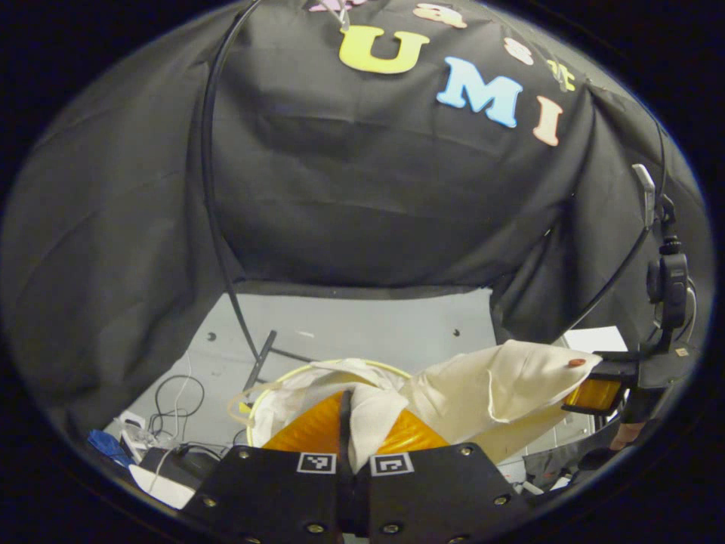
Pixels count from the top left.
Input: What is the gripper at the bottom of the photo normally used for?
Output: Grasping and holding objects
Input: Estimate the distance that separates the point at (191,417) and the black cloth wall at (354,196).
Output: About 119.4 cm.
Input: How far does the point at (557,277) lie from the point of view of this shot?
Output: About 88.2 cm.
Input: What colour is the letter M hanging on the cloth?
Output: Light blue
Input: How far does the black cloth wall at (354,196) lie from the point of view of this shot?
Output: About 89.9 cm.
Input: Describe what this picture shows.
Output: A robot gripper with orange fingers holds cream-coloured fabric over a round, lined container on a grey surface, with black cloth and colourful letters behind.
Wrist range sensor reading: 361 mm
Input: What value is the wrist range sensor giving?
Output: The wrist range sensor reads 361 mm.
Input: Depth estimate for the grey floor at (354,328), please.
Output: About 108.7 cm.
